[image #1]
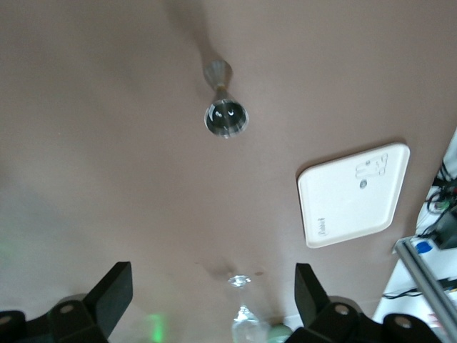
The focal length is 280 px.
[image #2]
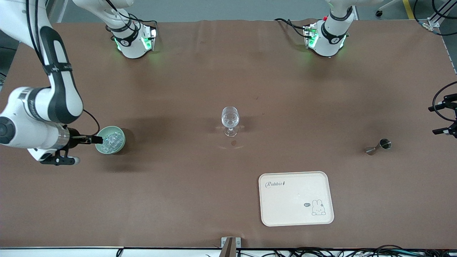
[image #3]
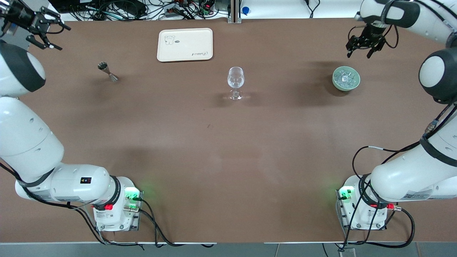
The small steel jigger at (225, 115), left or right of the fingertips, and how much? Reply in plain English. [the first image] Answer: For the fingers to line up with the small steel jigger at (225, 115), the hand should shift 0.005 metres right.
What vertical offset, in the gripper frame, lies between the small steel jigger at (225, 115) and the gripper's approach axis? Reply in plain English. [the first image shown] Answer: According to the wrist camera, the small steel jigger at (225, 115) sits relative to the claw's center line at 0.116 metres up.
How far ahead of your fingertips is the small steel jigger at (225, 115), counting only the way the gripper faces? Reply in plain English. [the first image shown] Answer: The forward offset of the small steel jigger at (225, 115) from the gripper's fingertips along the tool axis is 0.156 metres.
